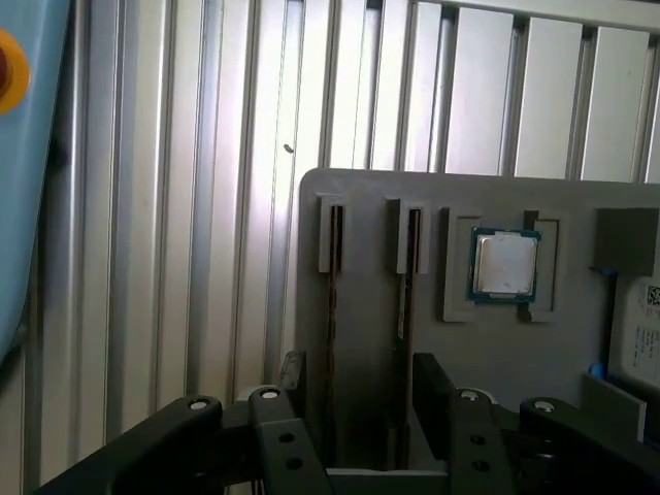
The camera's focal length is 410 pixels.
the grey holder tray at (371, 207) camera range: 8.1 inches
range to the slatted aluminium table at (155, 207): 8.0 inches
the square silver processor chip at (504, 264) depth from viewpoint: 8.0 inches
